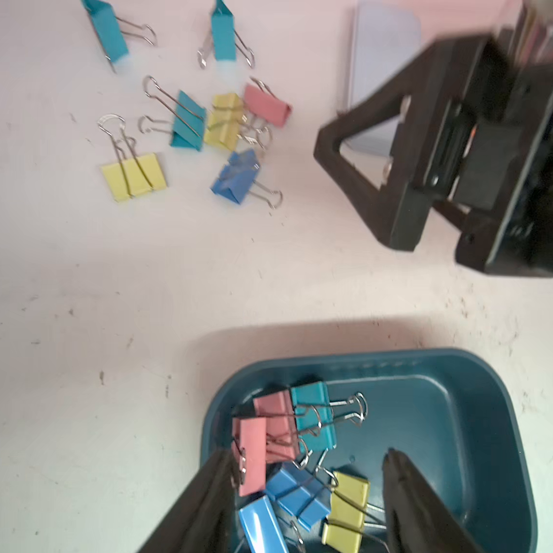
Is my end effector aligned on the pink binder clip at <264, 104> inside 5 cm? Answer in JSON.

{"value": false}

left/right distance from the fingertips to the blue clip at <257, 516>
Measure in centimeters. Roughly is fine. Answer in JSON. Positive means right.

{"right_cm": -4}

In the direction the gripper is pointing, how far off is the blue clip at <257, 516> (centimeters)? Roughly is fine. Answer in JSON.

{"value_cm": 8}

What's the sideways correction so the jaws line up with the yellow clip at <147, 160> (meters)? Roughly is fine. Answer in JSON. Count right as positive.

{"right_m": -0.16}

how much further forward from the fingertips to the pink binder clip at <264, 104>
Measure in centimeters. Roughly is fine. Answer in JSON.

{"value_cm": 35}

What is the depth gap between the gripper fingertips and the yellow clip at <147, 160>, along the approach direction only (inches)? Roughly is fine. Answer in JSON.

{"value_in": 11}

